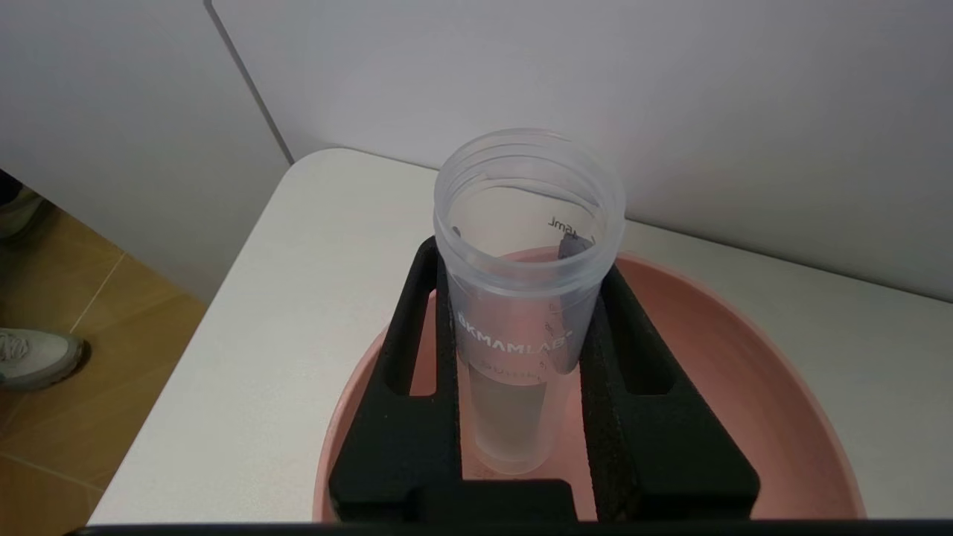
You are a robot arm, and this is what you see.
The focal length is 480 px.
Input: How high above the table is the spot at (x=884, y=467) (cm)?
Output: 0.0 cm
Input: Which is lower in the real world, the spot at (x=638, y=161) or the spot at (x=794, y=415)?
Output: the spot at (x=638, y=161)
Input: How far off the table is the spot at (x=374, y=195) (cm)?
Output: 0.0 cm
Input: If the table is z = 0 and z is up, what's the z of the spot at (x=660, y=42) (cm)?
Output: 10.6 cm
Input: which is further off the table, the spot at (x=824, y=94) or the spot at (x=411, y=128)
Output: the spot at (x=824, y=94)
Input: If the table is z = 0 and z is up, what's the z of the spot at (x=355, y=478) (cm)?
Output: 14.8 cm
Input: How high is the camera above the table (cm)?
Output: 22.0 cm
